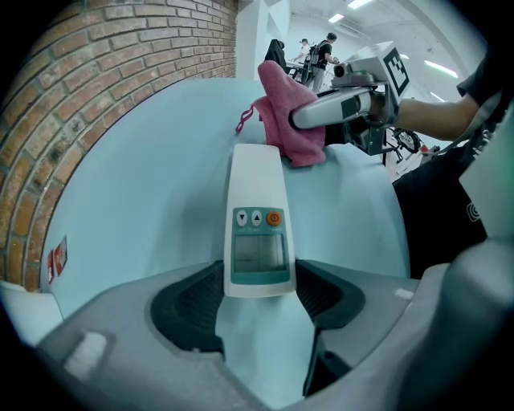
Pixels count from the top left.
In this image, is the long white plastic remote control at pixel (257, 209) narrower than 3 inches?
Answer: yes
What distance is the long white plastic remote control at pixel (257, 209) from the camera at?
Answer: 10.0 centimeters
